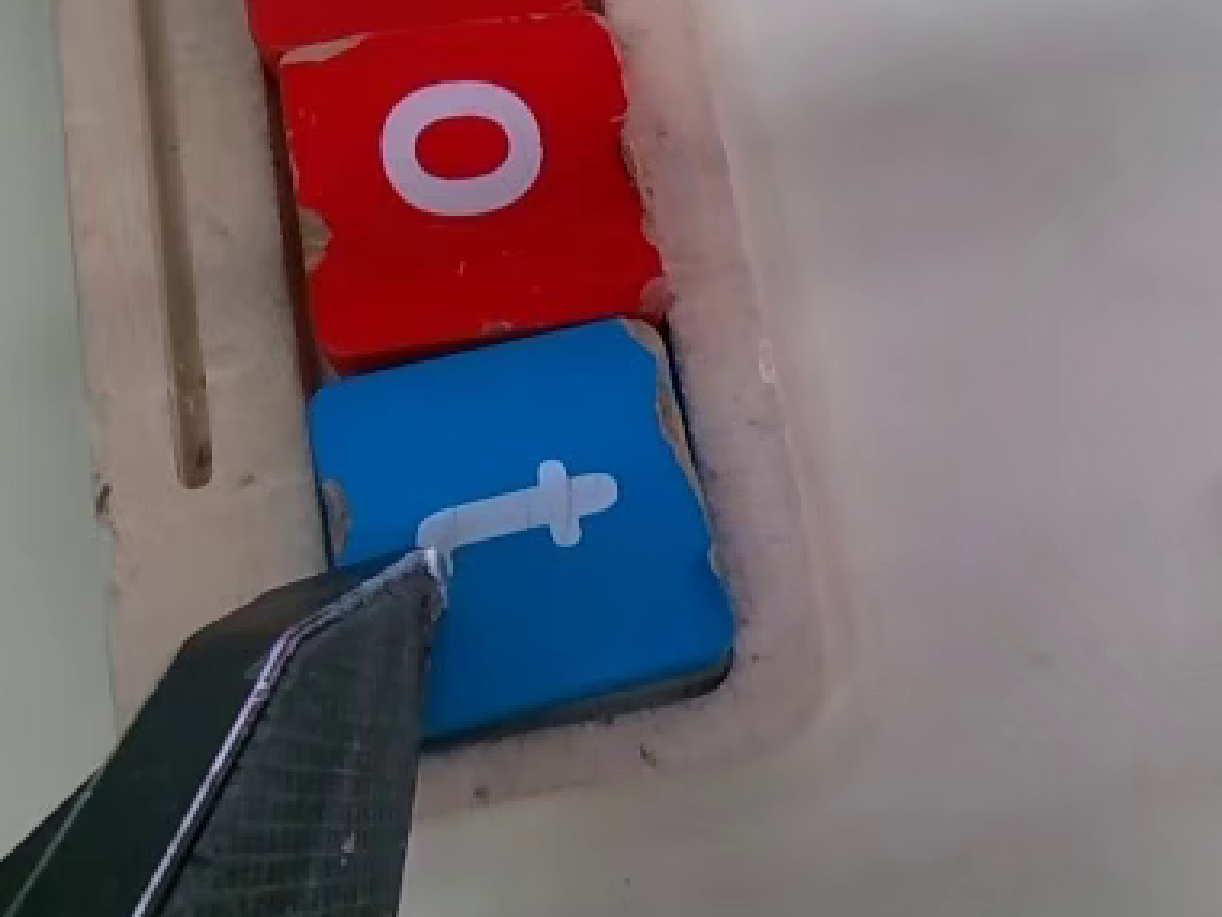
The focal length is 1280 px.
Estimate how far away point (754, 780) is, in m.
0.107
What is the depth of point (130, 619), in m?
0.104
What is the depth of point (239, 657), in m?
0.070
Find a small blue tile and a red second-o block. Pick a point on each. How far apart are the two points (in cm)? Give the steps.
Small blue tile: at (596, 606), depth: about 10.3 cm
Red second-o block: at (458, 168), depth: about 11.2 cm
Difference in the image plane: about 4.0 cm
Depth difference = 11.2 - 10.3 = 0.9 cm
Distance = sqrt(difference in the image plane^2 + depth difference^2) = sqrt(4.0^2 + 0.9^2) = 4.1 cm
